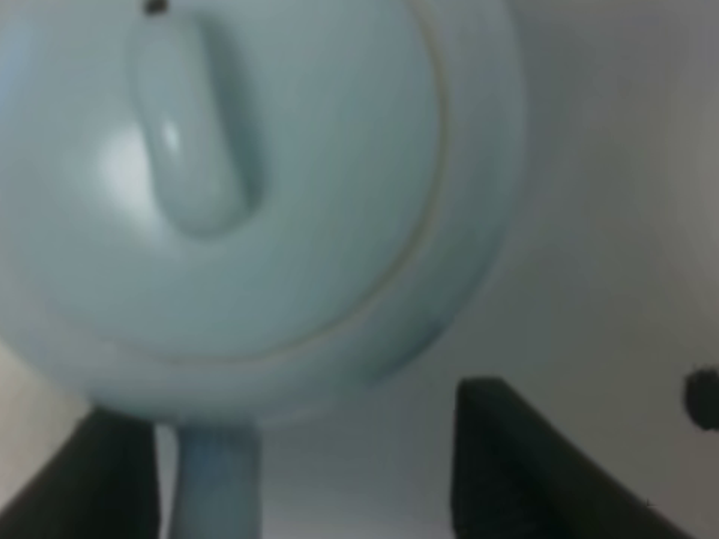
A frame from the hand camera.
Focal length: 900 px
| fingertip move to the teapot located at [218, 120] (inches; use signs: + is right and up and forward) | [-0.3, 1.9, -0.8] |
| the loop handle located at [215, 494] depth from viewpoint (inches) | 4.1 |
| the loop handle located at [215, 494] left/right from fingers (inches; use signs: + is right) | -0.4 |
